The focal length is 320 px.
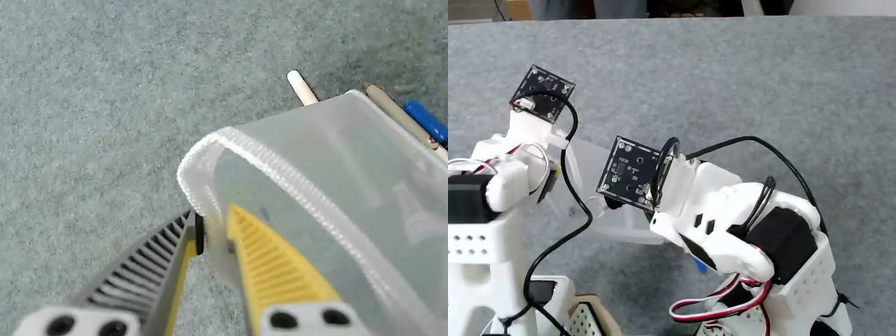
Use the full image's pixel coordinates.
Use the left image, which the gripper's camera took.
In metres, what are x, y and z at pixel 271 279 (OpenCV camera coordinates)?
(0.013, 0.028, 0.077)

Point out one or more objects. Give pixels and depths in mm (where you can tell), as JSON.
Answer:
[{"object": "white stick", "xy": [303, 88], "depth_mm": 291}, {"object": "pouch", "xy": [335, 175]}]

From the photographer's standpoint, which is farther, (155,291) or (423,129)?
(423,129)

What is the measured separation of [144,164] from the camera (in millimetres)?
329

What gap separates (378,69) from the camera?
0.920 feet

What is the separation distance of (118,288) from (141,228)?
26.1 cm

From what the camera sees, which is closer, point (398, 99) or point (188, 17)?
point (398, 99)

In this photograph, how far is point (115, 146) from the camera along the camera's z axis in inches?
13.30

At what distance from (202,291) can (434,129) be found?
248mm

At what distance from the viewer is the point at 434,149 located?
0.259 meters

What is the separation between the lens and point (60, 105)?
35.7 centimetres

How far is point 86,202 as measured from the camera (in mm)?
342

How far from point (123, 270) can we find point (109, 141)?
282 millimetres

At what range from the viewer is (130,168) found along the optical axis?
13.07 inches

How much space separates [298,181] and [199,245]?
0.127ft

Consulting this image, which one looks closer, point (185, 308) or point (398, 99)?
point (398, 99)

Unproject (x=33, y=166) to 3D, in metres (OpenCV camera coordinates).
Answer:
(-0.207, 0.001, 0.361)

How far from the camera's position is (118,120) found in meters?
0.339
